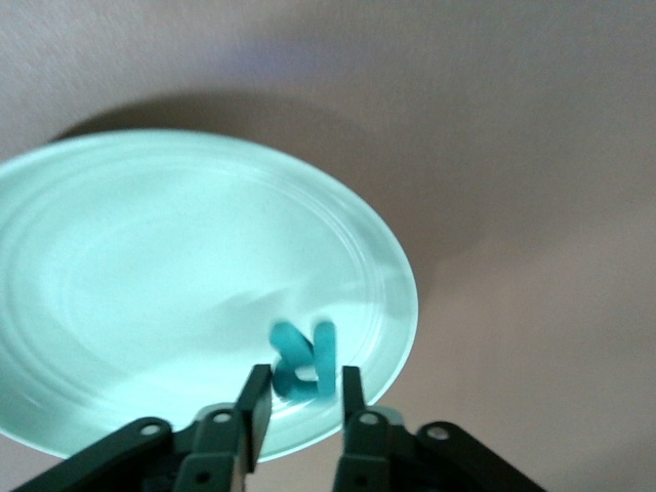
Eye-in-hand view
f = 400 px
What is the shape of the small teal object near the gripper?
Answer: It is shaped like a curvy letter or character, with a straight bar along one side.
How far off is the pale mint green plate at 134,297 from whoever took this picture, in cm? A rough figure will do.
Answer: 18
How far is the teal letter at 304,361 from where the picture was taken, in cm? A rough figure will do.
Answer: 15
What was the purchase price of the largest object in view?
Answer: Cannot be determined from the photo.
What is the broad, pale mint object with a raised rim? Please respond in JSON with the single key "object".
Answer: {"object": "plate"}
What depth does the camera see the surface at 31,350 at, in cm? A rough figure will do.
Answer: 18
